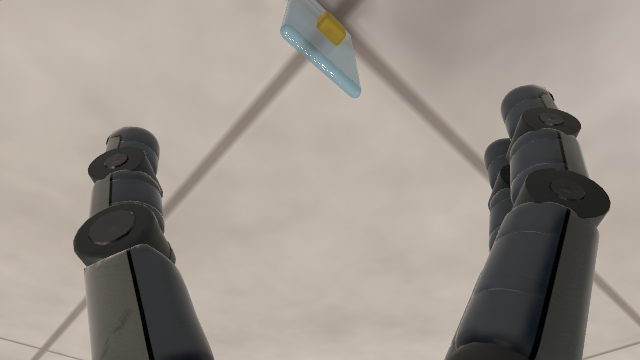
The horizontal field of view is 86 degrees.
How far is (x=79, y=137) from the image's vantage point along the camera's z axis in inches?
10.14

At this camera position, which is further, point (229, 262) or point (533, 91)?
point (229, 262)

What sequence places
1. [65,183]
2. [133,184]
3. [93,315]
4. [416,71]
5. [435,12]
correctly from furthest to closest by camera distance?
1. [65,183]
2. [416,71]
3. [435,12]
4. [133,184]
5. [93,315]

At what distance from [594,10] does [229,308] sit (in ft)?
1.406

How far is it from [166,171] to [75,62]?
0.312 feet

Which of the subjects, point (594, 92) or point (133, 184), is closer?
point (133, 184)

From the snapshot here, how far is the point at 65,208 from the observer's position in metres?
0.307

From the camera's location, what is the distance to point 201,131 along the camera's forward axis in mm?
254

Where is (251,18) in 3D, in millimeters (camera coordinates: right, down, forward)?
(-40, -94, 203)

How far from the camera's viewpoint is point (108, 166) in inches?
3.82

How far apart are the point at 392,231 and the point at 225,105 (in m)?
0.188

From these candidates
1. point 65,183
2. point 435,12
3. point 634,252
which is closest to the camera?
point 435,12

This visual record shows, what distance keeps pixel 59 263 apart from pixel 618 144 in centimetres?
51.7

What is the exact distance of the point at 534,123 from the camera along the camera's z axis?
88 millimetres

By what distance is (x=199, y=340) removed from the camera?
0.063 m

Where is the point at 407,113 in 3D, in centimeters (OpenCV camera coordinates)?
(6.1, -4.7, 24.3)

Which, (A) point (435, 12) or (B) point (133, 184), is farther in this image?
(A) point (435, 12)

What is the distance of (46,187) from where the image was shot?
0.290 metres

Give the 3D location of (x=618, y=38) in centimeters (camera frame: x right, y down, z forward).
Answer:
(18.0, -8.5, 20.9)

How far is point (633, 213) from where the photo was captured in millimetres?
309

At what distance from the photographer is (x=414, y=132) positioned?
9.99 inches

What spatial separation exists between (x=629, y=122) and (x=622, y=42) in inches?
2.65

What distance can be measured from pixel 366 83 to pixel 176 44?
0.121m
